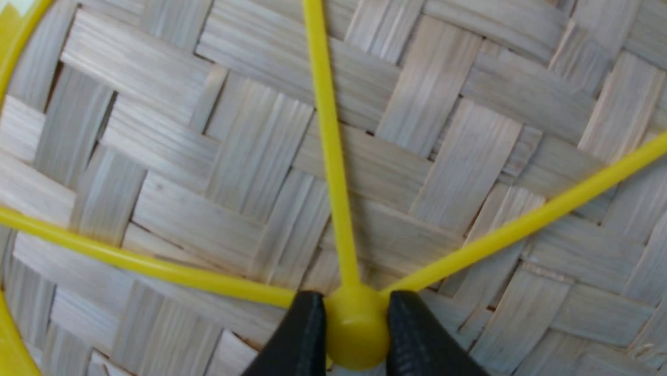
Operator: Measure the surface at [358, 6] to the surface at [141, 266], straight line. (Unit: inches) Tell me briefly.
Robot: They're about 2.9 inches apart.
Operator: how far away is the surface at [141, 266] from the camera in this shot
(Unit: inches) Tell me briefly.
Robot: About 4.8 inches.
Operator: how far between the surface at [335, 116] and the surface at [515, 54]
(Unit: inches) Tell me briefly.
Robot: Best guess: 1.5 inches.
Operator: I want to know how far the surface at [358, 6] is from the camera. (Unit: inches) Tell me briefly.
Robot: Estimated at 4.3 inches.
